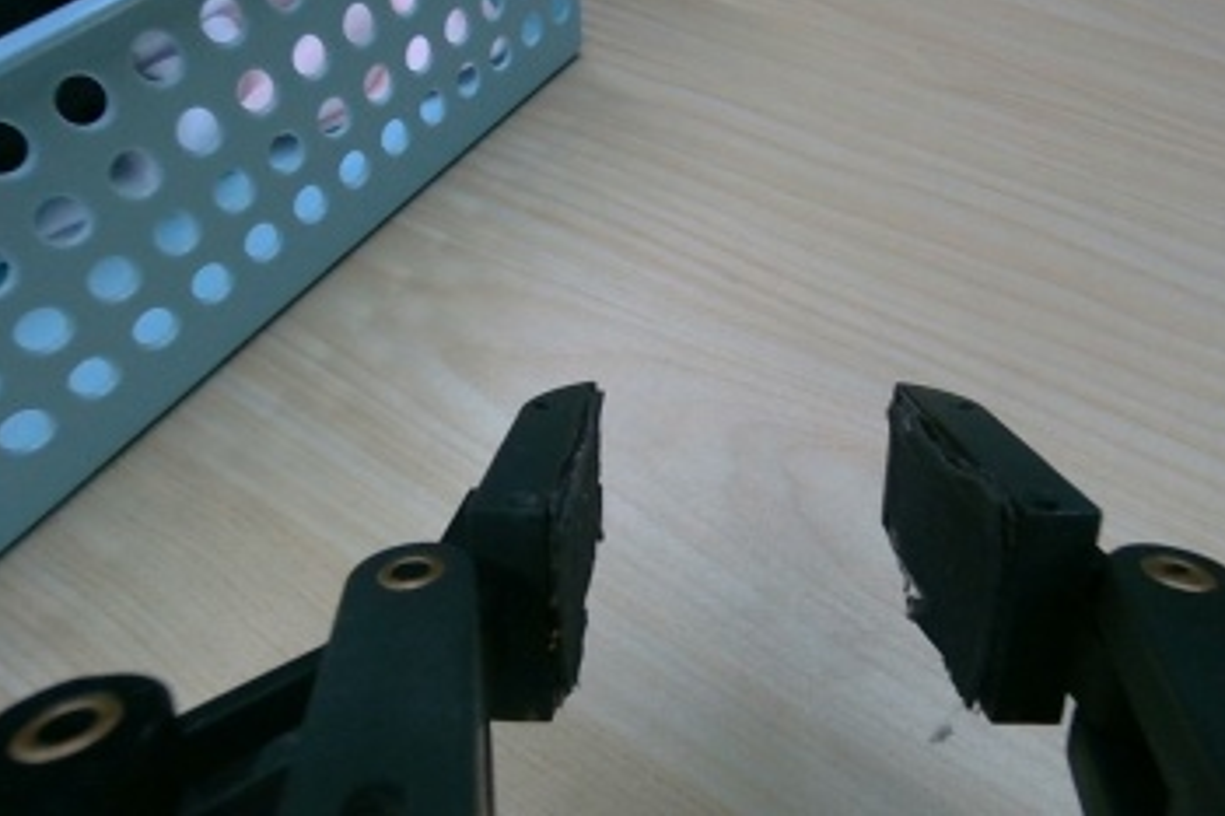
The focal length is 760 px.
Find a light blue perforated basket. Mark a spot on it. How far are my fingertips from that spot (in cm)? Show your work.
Where the fingertips would meet: pixel (738, 439), depth ~ 11.2 cm
Light blue perforated basket: pixel (197, 127), depth ~ 15.0 cm
Forward = object depth - fingertip depth = 15.0 - 11.2 = 3.8 cm
Right of the fingertips ~ -10.4 cm
Down from the fingertips ~ -6.0 cm
Total distance = sqrt(forward**2 + right**2 + down**2) = sqrt(3.8**2 + (-10.4)**2 + (-6.0)**2) = 12.6 cm
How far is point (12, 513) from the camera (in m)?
0.152
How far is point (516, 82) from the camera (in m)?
0.235
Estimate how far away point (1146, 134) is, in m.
0.242
